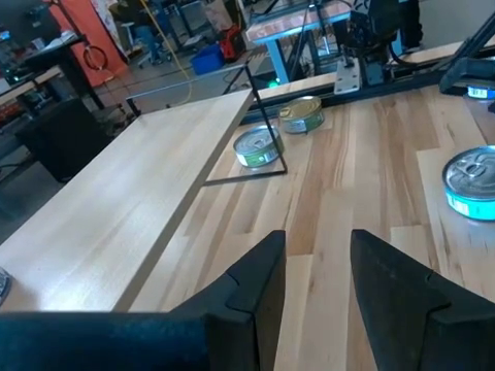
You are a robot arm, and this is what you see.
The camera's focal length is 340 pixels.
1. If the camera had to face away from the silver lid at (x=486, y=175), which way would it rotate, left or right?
Left.
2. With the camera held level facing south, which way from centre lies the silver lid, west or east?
West.
